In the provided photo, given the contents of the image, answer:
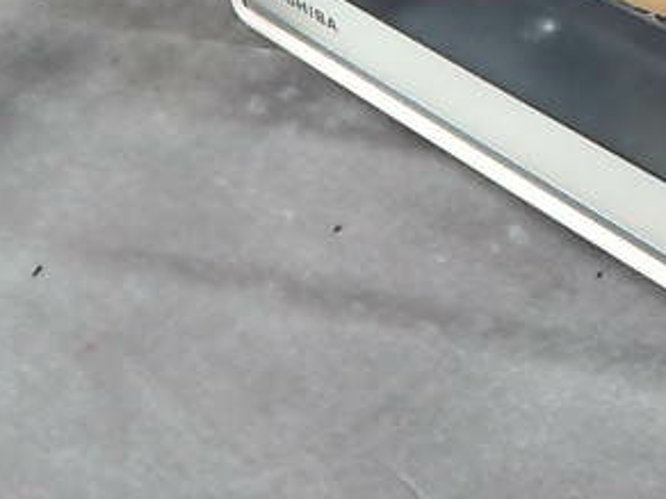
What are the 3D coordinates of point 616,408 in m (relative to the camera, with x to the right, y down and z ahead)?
(0.095, 0.054, 0.353)

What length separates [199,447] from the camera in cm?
35.9

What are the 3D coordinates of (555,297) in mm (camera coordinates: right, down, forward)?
(80, 18, 381)

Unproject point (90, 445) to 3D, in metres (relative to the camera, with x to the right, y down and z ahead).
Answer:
(-0.088, 0.071, 0.363)

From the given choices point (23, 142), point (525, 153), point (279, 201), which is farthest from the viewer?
point (23, 142)

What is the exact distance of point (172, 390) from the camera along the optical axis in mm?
373

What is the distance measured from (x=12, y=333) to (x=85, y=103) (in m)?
0.123

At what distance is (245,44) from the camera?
18.77 inches

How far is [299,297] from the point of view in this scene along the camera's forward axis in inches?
15.44

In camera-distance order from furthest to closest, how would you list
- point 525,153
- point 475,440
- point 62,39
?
1. point 62,39
2. point 525,153
3. point 475,440

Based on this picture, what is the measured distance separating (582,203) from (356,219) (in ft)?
0.290

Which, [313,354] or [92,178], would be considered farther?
[92,178]

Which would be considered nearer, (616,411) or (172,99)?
(616,411)

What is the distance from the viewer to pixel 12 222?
429 millimetres

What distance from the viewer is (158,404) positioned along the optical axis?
370mm

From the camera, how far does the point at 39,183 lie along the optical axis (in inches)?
17.33

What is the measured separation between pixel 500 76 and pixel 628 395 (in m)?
0.118

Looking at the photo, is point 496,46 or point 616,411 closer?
point 616,411

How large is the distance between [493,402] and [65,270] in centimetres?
17.8

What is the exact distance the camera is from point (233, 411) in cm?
36.6

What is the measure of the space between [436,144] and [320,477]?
153 mm

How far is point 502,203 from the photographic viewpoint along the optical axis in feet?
1.341

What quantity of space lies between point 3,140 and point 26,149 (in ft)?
0.045
